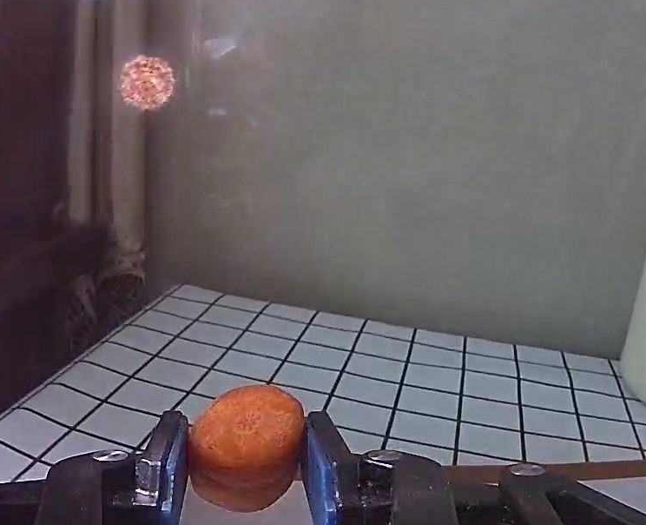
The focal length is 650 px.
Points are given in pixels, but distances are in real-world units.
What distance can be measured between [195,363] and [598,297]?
0.379 metres

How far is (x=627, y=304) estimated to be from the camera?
581mm

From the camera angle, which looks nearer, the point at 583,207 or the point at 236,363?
the point at 236,363

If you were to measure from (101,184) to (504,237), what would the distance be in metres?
0.399

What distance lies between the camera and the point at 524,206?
1.922 ft

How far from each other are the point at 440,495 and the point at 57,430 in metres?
0.348

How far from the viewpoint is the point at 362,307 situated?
2.122 ft

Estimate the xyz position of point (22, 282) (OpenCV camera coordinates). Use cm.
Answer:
(-23.7, 1.6, 47.6)

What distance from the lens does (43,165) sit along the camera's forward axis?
0.570 metres

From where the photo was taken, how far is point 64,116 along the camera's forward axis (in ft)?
1.937

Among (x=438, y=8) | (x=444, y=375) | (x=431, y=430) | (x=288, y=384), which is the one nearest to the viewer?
(x=431, y=430)

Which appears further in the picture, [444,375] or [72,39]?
[72,39]

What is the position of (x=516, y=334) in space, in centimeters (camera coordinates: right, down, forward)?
(19.0, 6.9, 61.6)

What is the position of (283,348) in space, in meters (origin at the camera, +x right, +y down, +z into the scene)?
(-0.032, 0.071, 0.537)

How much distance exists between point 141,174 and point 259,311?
0.622 ft

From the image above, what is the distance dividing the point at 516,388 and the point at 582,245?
0.166m

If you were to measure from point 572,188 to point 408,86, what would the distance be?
178 mm

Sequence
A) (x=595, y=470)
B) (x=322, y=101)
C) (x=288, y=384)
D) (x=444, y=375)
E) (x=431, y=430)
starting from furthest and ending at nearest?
1. (x=322, y=101)
2. (x=444, y=375)
3. (x=288, y=384)
4. (x=431, y=430)
5. (x=595, y=470)

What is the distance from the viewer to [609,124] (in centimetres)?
54.8

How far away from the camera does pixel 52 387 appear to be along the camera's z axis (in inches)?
16.71

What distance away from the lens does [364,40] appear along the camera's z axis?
583 mm

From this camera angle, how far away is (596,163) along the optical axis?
55.9cm

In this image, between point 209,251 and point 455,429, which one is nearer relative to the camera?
point 455,429
